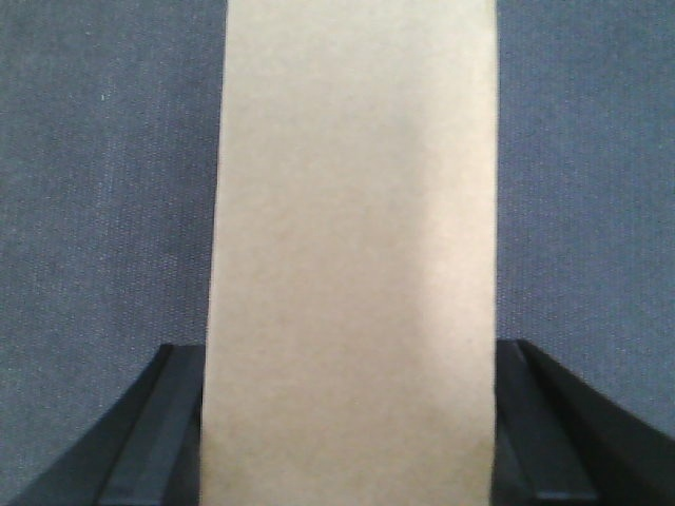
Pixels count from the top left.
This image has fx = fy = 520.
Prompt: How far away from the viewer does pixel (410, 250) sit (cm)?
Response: 8.6 cm

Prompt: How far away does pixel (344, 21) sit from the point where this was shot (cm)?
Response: 9.1 cm

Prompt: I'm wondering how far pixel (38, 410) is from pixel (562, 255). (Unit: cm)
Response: 25.8 cm

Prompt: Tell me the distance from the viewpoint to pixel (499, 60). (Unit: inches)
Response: 10.3 in

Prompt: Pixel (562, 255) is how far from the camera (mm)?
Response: 252 mm

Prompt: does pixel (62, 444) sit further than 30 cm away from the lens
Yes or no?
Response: no

